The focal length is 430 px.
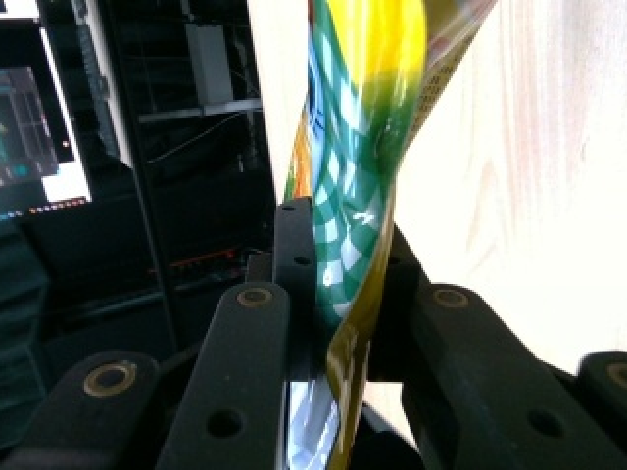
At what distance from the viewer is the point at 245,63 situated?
191.4cm

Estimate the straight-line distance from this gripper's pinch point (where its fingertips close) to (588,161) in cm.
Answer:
18.3

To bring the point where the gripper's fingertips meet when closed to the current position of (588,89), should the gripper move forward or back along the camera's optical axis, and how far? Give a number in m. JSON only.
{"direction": "forward", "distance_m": 0.105}

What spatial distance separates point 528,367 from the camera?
0.061 meters

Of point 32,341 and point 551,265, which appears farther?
point 32,341

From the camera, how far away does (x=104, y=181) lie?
1831 mm

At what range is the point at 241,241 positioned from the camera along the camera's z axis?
2265 mm

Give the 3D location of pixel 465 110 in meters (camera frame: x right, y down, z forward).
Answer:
(0.101, -0.083, 0.286)

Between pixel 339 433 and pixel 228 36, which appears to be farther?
pixel 228 36

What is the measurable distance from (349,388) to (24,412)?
9.412ft

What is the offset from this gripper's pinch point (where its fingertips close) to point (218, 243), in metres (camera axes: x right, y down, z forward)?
(-0.502, 0.044, 2.095)

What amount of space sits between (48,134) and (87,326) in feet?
2.546

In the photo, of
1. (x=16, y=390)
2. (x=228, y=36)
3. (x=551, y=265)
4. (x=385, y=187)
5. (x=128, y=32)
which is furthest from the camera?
(x=16, y=390)

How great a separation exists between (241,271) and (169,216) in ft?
1.515

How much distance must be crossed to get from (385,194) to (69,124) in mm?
1884

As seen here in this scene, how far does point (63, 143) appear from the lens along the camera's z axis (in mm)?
1633

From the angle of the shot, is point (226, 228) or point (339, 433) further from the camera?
point (226, 228)

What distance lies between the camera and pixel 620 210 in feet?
0.716

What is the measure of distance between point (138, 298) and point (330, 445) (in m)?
1.972

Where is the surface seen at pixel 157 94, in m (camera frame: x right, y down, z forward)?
(-0.747, -0.671, 2.011)

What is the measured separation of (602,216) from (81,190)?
1.838 m

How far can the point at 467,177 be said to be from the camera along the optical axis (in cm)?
29.9

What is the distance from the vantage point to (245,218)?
2.166 m

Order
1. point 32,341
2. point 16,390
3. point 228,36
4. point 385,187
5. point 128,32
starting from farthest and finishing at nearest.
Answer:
point 16,390 → point 128,32 → point 228,36 → point 32,341 → point 385,187

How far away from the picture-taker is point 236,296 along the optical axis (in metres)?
0.077

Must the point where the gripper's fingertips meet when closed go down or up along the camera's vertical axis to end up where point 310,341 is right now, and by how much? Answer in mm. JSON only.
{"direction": "down", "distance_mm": 18}

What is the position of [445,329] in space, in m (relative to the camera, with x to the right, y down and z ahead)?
(0.022, 0.016, 0.070)
